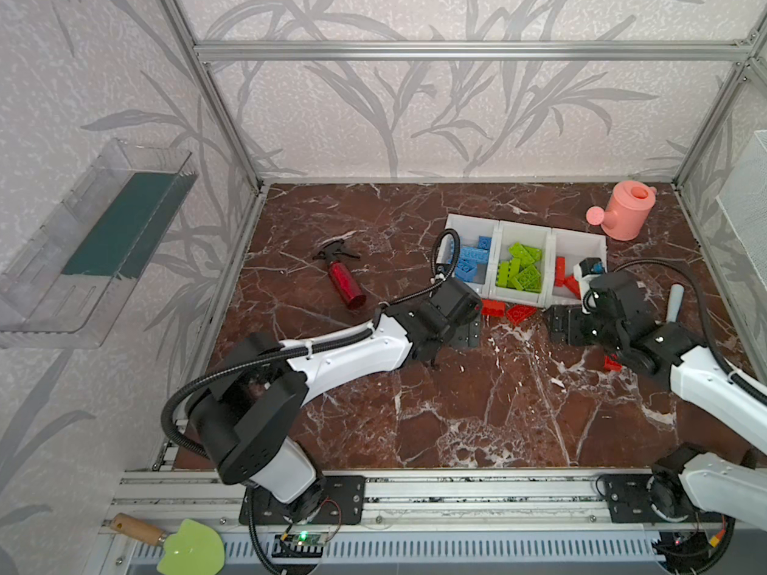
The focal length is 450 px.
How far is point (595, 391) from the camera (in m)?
0.872
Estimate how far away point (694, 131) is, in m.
1.154
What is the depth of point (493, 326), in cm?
96.2
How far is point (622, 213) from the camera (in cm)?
104.3
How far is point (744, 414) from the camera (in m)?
0.491
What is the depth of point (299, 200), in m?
1.191
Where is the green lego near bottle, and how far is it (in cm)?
(503, 268), 101.3 cm
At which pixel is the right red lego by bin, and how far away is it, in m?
(516, 315), 0.953 m
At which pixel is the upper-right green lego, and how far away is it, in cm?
(518, 250), 105.8 cm
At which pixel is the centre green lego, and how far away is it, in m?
(530, 279), 0.982 m
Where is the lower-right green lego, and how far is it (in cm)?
(515, 281), 96.8 cm
